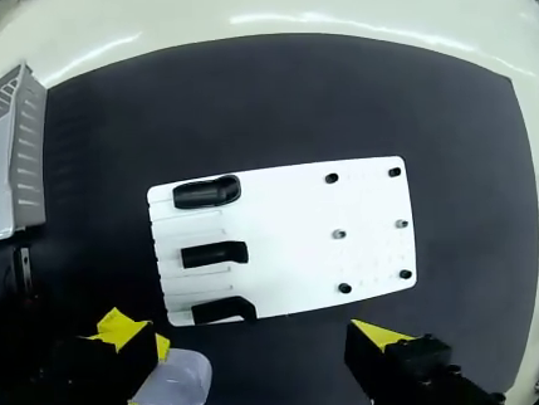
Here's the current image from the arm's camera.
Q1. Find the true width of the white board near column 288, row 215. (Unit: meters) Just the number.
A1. 0.154

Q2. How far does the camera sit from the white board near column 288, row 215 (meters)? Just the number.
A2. 0.274

